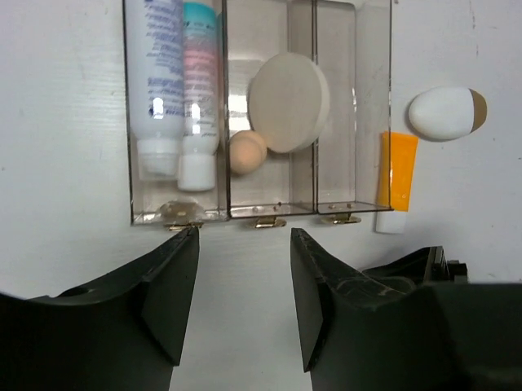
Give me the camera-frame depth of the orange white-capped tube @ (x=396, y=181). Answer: 36.2 centimeters
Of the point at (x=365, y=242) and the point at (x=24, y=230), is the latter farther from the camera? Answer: no
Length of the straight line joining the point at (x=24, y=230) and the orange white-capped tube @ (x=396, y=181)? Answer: 38.2 centimeters
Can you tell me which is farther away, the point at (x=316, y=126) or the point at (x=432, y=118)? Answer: the point at (x=432, y=118)
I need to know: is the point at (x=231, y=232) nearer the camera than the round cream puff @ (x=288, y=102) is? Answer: no
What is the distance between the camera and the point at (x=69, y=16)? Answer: 28.4 centimeters
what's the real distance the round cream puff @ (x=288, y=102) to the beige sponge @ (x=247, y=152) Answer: 5.8 centimeters
